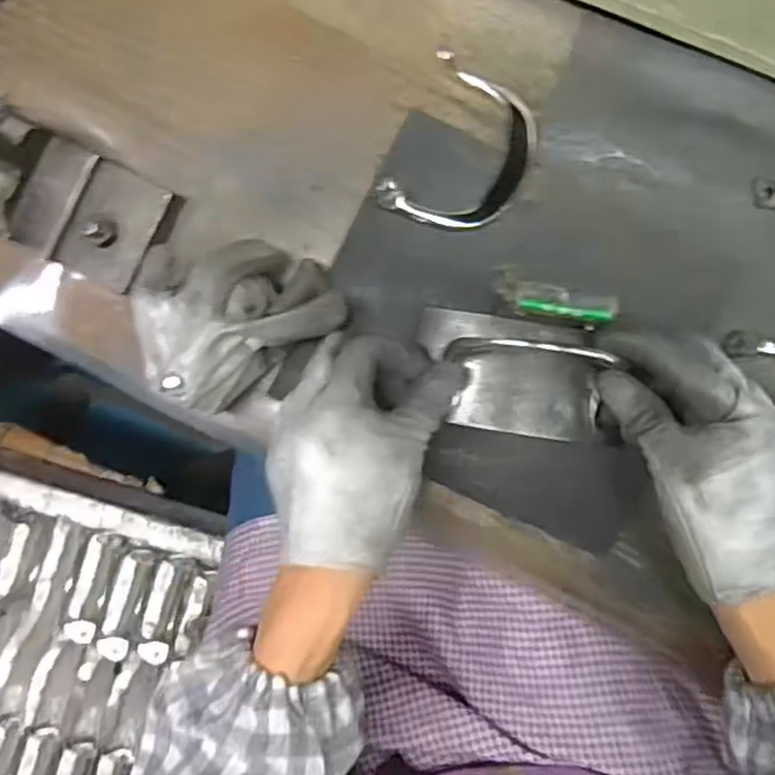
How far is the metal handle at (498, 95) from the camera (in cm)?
39.0
